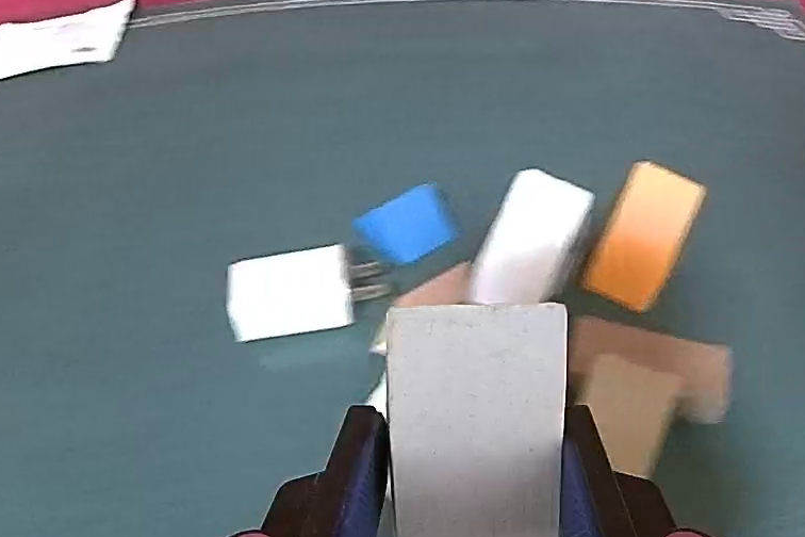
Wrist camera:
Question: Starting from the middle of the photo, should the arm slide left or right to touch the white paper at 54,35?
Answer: left

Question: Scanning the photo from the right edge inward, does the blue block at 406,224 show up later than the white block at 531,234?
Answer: yes

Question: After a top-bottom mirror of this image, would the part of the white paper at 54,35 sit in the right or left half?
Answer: left

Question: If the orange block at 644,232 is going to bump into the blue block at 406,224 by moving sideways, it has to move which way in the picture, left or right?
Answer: left

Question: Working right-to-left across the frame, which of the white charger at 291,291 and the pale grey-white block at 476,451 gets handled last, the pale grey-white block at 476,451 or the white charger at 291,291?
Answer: the white charger

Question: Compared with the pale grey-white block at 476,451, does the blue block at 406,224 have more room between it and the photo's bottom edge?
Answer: yes

